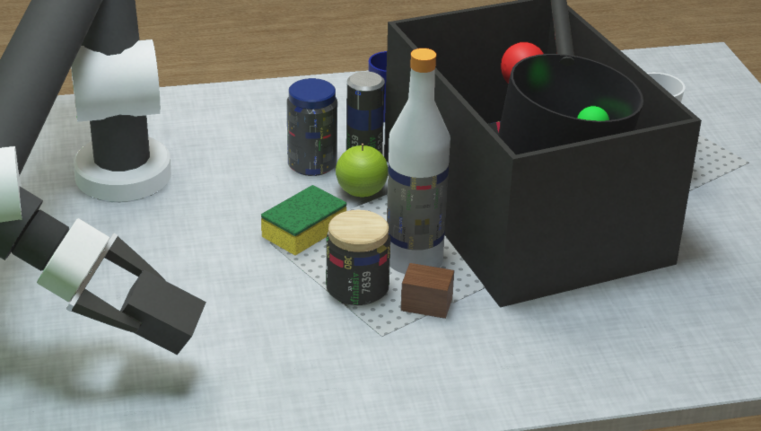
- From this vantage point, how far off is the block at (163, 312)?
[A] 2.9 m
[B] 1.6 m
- [B]
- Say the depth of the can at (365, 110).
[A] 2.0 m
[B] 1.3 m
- [A]
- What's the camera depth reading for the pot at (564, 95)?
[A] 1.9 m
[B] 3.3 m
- [A]
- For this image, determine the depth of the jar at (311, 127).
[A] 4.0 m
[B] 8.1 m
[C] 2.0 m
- [C]
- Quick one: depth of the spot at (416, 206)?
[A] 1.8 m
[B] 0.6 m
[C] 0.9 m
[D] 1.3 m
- [A]
